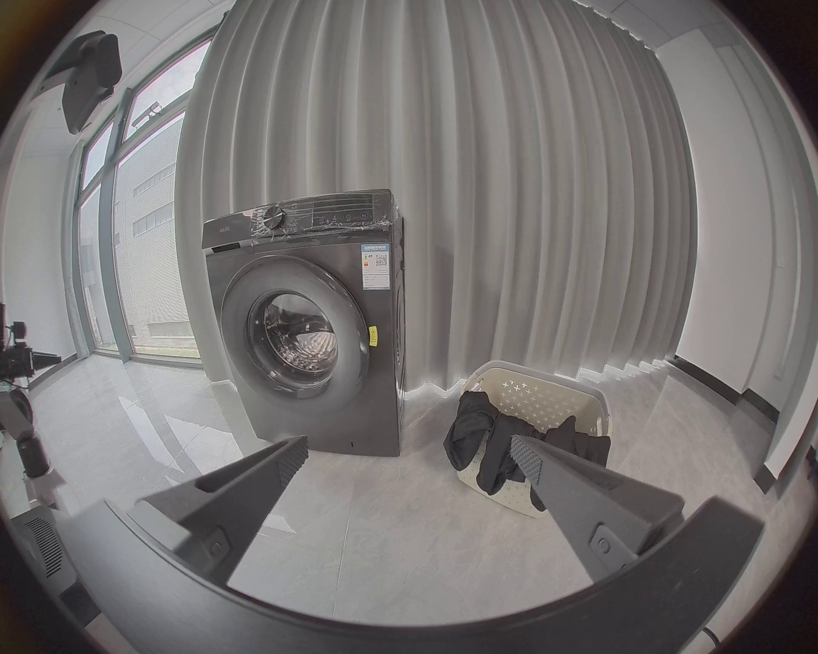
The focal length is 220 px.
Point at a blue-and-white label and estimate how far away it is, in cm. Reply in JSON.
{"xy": [373, 253], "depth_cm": 50.2}
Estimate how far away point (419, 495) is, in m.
0.59
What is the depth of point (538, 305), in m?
0.97
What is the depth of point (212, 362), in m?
1.06
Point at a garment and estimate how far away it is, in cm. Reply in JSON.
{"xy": [478, 421], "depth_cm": 45.2}
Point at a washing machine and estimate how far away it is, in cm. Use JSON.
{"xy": [305, 276], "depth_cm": 49.1}
